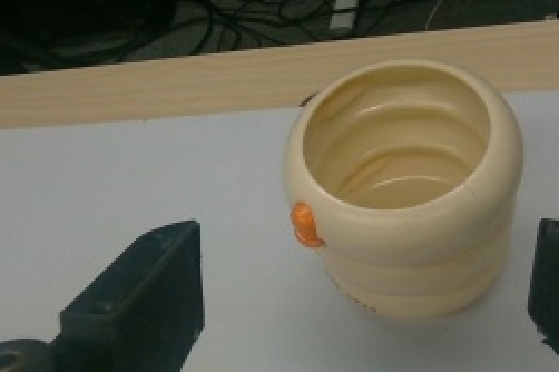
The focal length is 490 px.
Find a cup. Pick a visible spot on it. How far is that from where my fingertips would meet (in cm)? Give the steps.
Where the fingertips would meet: pixel (362, 248), depth ≈ 11.2 cm
Cup: pixel (401, 163), depth ≈ 26.7 cm
Ahead = object depth - fingertip depth = 26.7 - 11.2 = 15.5 cm
Right of the fingertips ≈ 3.4 cm
Down from the fingertips ≈ -3.7 cm
Total distance = sqrt(ahead^2 + right^2 + down^2) = sqrt(15.5^2 + 3.4^2 + (-3.7)^2) = 16.3 cm
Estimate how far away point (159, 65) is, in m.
0.47
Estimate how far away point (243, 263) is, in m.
0.30
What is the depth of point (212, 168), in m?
0.35
